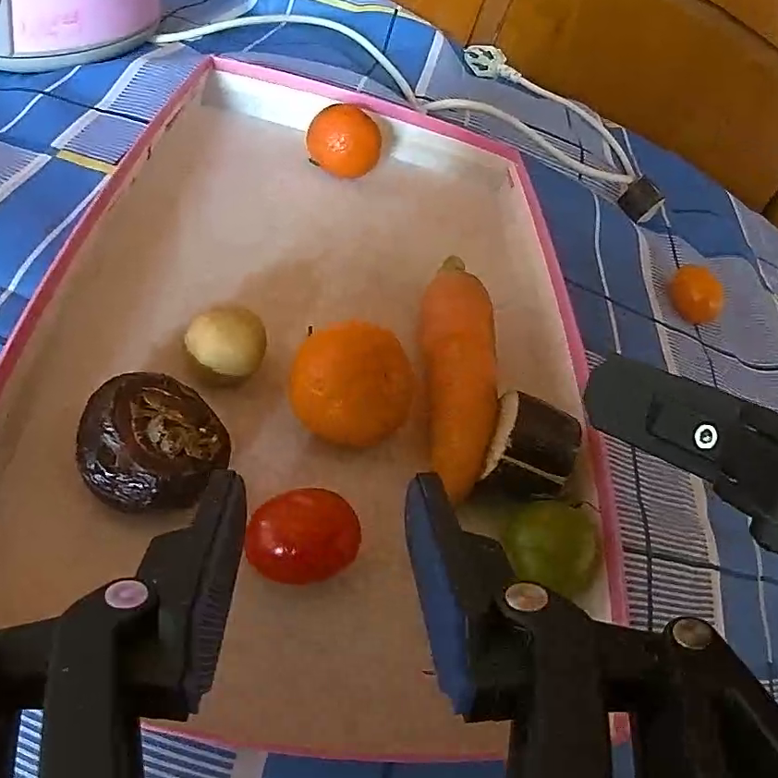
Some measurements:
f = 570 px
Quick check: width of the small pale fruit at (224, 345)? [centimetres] 2.6 cm.
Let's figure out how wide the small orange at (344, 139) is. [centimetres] 3.8 cm.
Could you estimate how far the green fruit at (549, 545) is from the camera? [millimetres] 149 mm.
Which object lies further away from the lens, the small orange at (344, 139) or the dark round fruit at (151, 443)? The small orange.
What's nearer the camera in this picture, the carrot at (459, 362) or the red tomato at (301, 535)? The red tomato.
